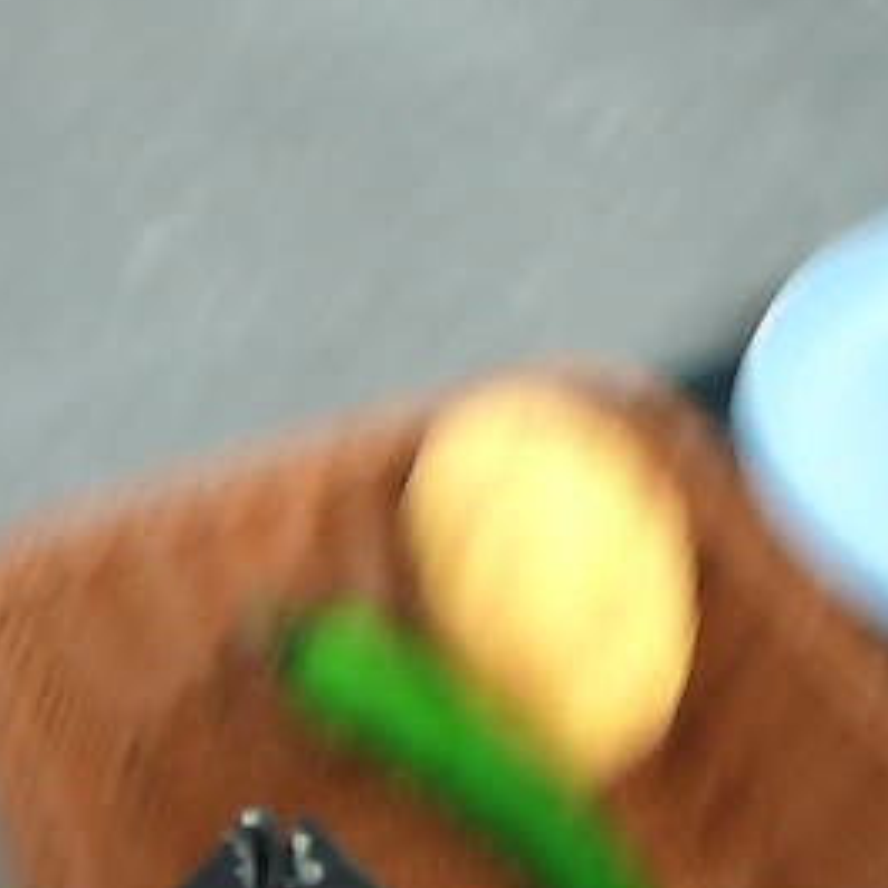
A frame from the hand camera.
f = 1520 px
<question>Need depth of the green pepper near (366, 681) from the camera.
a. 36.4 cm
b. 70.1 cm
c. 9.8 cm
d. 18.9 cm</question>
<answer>a</answer>
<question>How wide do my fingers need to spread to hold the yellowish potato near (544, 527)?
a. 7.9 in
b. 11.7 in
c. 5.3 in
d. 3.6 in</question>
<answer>d</answer>
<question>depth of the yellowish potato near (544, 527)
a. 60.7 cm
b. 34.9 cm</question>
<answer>b</answer>
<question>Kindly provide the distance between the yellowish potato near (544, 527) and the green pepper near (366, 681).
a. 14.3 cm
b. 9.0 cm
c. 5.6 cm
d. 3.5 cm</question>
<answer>c</answer>
